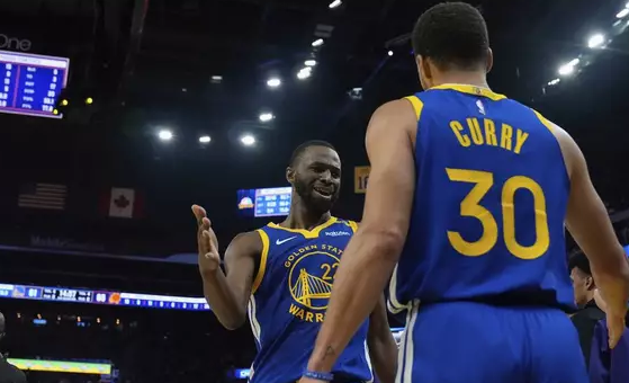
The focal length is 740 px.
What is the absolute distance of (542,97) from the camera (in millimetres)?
12349

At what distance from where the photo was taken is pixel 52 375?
18.7 meters

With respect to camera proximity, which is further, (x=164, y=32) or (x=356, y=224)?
(x=164, y=32)

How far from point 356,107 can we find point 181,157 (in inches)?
195

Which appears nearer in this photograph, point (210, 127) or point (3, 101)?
point (3, 101)

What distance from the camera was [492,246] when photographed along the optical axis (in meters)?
1.80

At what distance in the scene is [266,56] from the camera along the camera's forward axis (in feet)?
41.7

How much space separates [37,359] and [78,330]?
2.28 m

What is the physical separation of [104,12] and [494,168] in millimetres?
11334

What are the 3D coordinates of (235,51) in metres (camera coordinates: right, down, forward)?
(-1.32, -2.35, 12.48)

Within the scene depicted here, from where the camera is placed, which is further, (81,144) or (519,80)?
(81,144)

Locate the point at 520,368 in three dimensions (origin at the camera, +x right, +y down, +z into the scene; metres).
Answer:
(0.45, 0.39, 1.65)

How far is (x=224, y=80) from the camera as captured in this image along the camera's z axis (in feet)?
46.4

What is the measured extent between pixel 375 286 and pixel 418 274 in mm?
131

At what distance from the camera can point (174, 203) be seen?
17866 mm

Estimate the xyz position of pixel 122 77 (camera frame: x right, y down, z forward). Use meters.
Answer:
(-3.36, -2.00, 12.96)

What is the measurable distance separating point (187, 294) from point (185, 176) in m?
3.59

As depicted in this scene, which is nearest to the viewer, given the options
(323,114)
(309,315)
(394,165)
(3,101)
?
(394,165)

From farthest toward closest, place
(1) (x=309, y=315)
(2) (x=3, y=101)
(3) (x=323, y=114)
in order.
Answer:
1. (3) (x=323, y=114)
2. (2) (x=3, y=101)
3. (1) (x=309, y=315)

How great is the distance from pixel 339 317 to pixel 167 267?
721 inches

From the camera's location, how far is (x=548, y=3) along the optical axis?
1013 centimetres

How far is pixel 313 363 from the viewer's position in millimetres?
1724

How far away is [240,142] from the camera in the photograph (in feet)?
56.2
